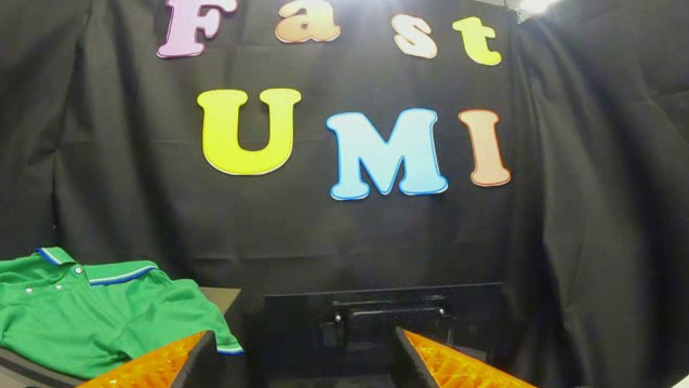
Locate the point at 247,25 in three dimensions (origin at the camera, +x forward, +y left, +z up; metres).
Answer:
(1.093, 0.332, 0.691)

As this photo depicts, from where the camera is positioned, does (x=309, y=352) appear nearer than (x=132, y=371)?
No

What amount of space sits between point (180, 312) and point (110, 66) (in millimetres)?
1080

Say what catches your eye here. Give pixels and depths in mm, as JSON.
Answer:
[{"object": "green polo shirt", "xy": [71, 319], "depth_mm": 254}]

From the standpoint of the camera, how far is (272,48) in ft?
3.61

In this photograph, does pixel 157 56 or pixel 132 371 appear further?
pixel 157 56

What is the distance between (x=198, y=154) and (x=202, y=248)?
331 millimetres

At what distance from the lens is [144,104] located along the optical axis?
0.97 m

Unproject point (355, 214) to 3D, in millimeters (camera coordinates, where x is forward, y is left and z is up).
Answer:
(1051, -33, -70)

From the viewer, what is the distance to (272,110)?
107.8cm

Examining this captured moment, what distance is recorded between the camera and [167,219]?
3.176ft

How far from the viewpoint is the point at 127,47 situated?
954 millimetres

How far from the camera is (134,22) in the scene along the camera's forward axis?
0.97 metres

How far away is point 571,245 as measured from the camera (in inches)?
36.91

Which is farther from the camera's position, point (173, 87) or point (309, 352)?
point (173, 87)

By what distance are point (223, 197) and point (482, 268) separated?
87.9cm

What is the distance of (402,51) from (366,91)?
0.24 m

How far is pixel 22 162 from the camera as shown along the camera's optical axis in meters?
0.69
